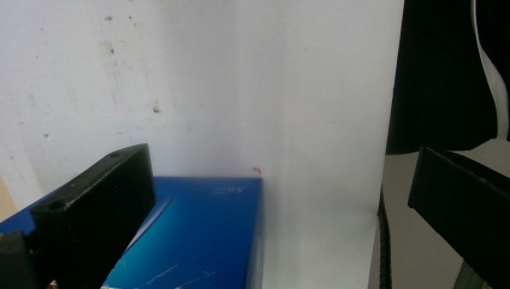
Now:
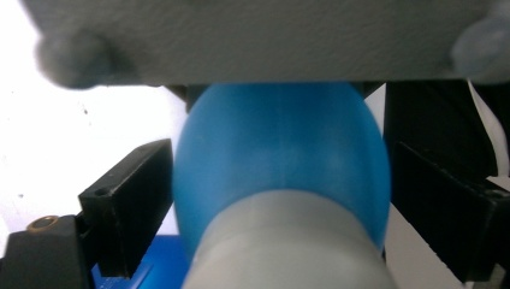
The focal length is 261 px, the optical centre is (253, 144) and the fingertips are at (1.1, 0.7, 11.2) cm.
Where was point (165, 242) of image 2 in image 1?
[182, 185]
